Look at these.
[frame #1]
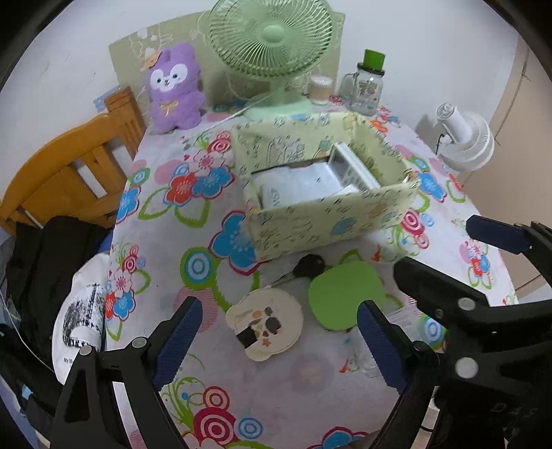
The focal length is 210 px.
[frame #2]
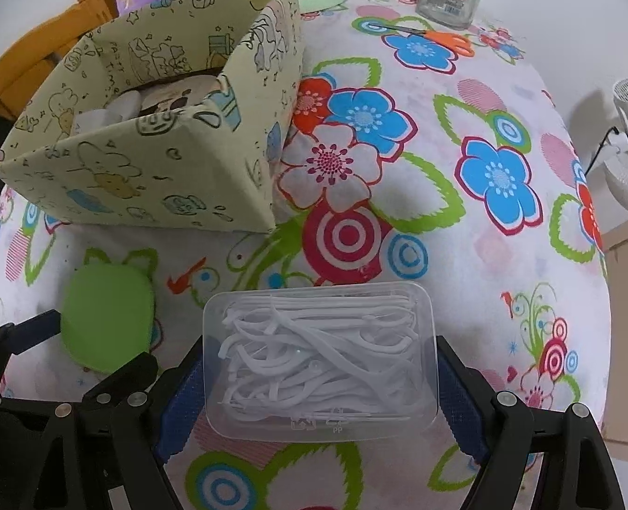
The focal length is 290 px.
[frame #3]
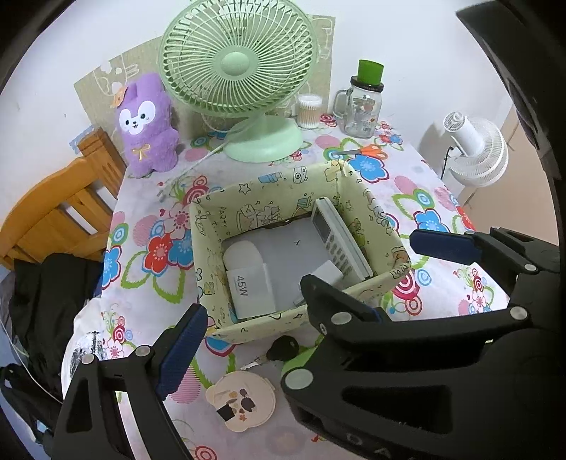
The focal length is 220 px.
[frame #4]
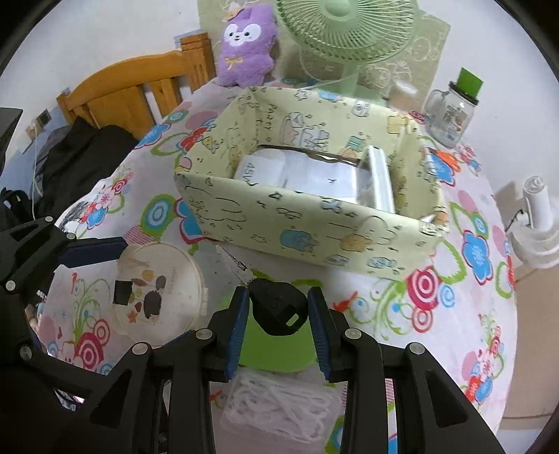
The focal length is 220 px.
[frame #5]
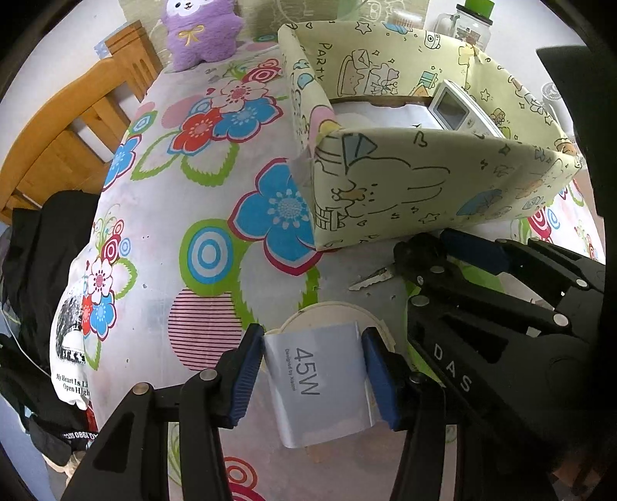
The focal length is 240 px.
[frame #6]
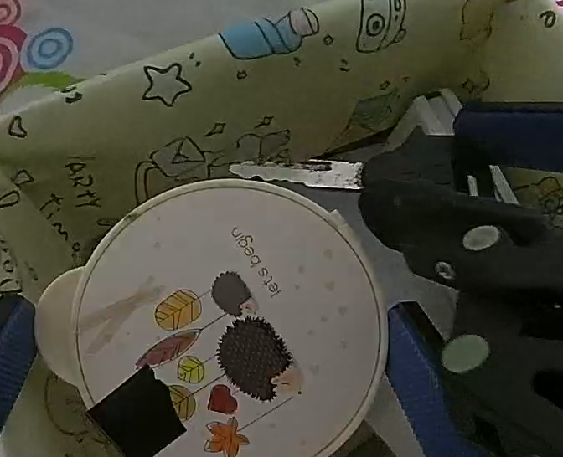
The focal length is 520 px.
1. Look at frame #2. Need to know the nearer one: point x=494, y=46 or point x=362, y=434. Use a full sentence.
The nearer to the camera, of point x=494, y=46 and point x=362, y=434, is point x=362, y=434.
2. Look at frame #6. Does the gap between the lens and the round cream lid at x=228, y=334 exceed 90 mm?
yes
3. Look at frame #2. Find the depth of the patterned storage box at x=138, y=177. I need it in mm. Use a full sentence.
The patterned storage box at x=138, y=177 appears at a camera distance of 107 mm.
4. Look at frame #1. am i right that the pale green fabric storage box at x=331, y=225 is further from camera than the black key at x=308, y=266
no
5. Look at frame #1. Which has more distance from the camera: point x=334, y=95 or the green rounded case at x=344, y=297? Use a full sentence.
Of the green rounded case at x=344, y=297 and point x=334, y=95, the more distant from the viewpoint is point x=334, y=95.
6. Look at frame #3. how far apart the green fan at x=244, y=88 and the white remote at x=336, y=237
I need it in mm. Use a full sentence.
The 3D distance between the green fan at x=244, y=88 and the white remote at x=336, y=237 comes to 237 mm.
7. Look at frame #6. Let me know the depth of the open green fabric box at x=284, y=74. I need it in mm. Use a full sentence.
The range from the camera to the open green fabric box at x=284, y=74 is 148 mm.
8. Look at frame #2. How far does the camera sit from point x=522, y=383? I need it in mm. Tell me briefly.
The depth of point x=522, y=383 is 135 mm.
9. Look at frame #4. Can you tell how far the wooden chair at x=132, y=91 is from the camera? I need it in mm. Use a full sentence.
The wooden chair at x=132, y=91 appears at a camera distance of 495 mm.
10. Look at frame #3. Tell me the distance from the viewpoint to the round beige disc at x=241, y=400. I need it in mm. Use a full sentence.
The z-distance from the camera to the round beige disc at x=241, y=400 is 206 mm.
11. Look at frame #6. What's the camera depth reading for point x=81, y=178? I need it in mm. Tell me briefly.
The z-distance from the camera to point x=81, y=178 is 157 mm.
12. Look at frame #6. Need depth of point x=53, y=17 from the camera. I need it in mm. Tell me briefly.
In camera coordinates, point x=53, y=17 has a depth of 250 mm.
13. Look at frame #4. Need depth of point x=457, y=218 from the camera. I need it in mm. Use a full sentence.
The estimated depth of point x=457, y=218 from the camera is 242 mm.
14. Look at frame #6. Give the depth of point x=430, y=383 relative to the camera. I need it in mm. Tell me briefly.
The distance from the camera to point x=430, y=383 is 93 mm.
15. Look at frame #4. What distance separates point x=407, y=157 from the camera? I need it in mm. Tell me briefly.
The distance between the lens and point x=407, y=157 is 186 mm.
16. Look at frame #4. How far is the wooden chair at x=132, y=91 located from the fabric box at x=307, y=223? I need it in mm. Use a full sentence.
Measured in 3D, the distance from the wooden chair at x=132, y=91 to the fabric box at x=307, y=223 is 823 mm.
